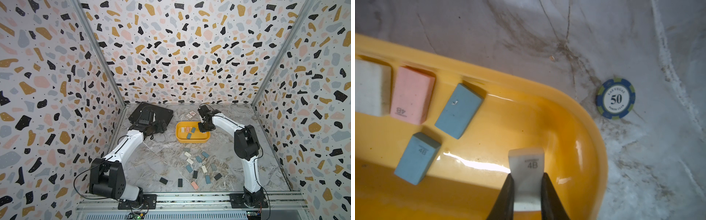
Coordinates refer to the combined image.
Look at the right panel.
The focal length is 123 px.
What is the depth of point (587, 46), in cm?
11.9
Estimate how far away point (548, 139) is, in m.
0.126
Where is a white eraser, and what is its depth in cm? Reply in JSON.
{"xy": [526, 163], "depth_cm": 8.6}
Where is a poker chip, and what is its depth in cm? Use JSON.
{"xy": [615, 98], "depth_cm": 12.6}
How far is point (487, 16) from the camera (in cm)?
11.3
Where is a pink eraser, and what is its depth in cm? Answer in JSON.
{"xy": [412, 95], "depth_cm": 10.7}
